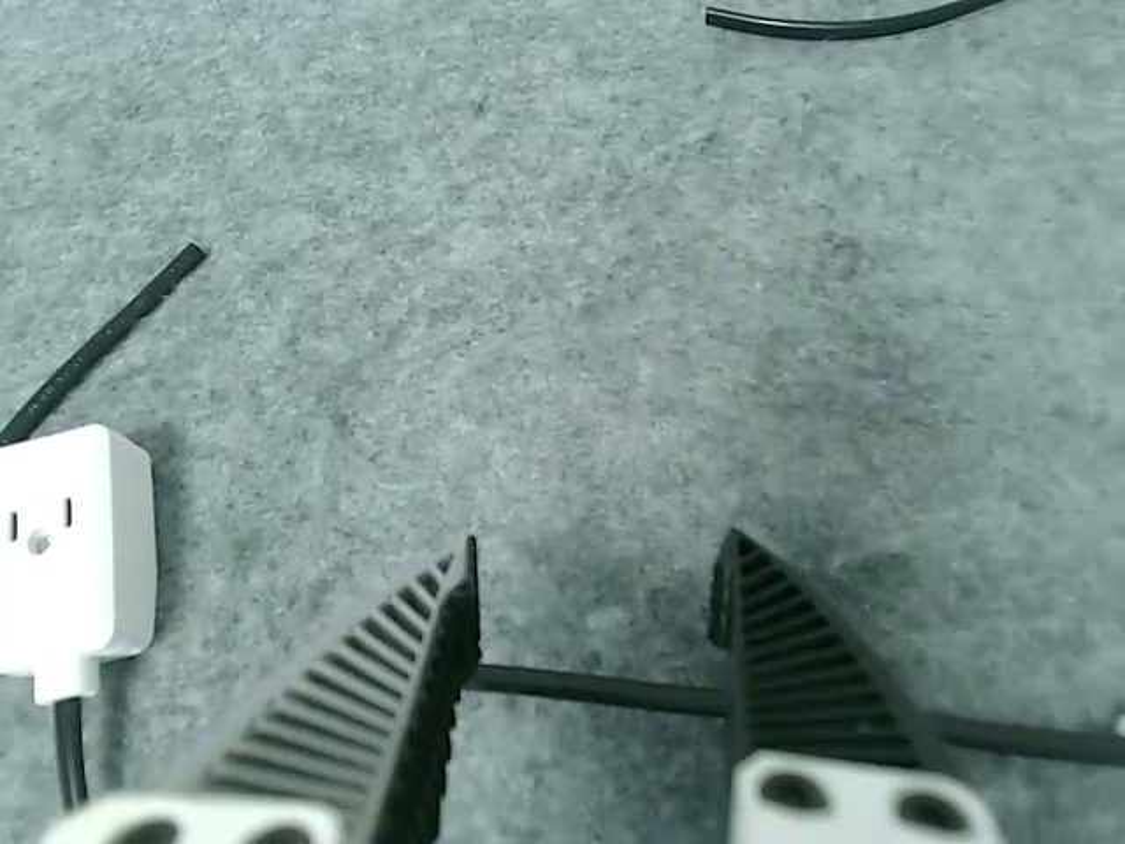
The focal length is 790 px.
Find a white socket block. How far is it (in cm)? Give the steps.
Pixel: (76, 487)
Edge pixels: (78, 429), (78, 695)
Span in pixels = 695 - 429 = 266 px
Physical span ≈ 5.5 cm
Distance from the camera = focal length · physical span / span in pixels = 790 · 5.5 / 266 = 16.3 cm
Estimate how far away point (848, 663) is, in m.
0.096
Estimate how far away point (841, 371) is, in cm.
18.1
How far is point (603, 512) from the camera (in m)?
0.174
